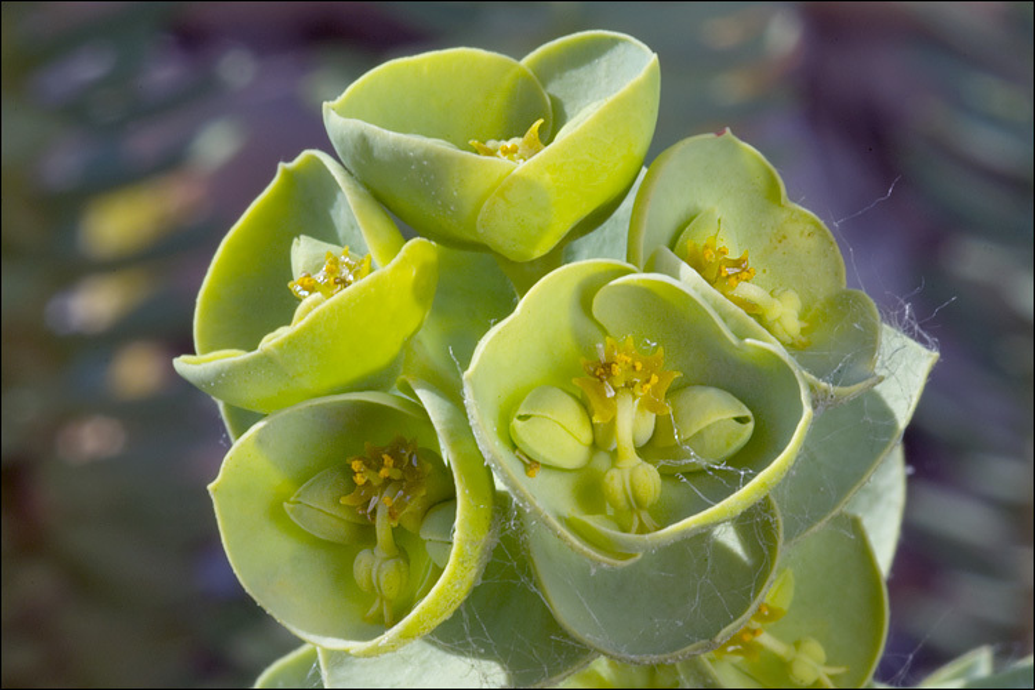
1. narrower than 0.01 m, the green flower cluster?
no
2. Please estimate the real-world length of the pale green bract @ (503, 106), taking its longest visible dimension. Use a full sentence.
The longest measurement of the pale green bract @ (503, 106) is around 0.012 m.
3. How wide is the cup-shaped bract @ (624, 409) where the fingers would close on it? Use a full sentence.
The cup-shaped bract @ (624, 409) has a width of 0.013 m.
